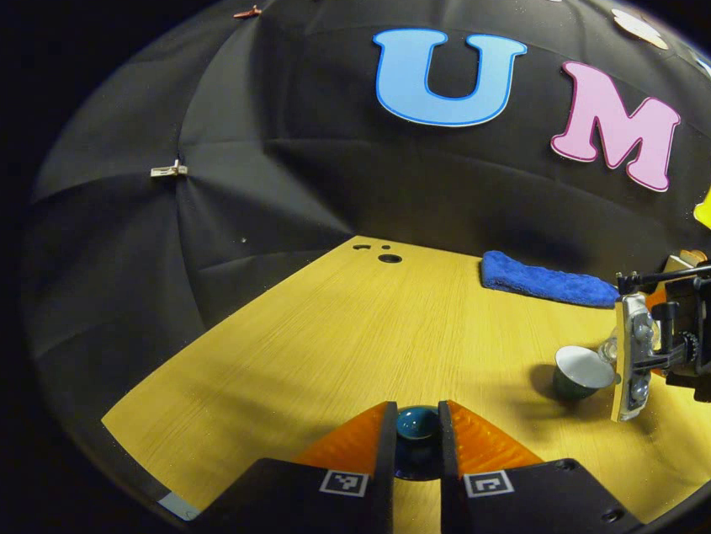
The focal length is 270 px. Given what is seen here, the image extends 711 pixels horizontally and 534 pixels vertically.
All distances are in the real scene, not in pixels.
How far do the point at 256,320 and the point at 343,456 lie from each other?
1.054ft

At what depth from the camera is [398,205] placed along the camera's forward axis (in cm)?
67.1

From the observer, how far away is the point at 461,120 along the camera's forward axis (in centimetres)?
47.5

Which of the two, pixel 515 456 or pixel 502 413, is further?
pixel 502 413

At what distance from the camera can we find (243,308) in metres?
0.398

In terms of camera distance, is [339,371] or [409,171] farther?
[409,171]

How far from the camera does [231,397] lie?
22.7 cm

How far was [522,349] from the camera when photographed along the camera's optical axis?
1.010 feet

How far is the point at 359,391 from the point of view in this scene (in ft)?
0.825

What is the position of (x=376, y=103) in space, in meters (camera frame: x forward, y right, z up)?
(0.520, 0.021, 0.426)

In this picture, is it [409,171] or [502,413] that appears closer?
[502,413]

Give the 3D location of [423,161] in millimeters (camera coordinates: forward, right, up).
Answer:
(573, 144, 279)

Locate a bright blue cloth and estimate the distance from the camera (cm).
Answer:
[541,282], 50.5 cm

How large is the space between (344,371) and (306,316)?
13.2cm

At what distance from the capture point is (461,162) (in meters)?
0.540

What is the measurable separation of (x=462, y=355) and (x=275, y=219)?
620 millimetres

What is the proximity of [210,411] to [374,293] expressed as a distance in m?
0.345

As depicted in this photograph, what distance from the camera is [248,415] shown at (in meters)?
0.208

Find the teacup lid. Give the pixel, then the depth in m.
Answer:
(418, 423), 0.112 m
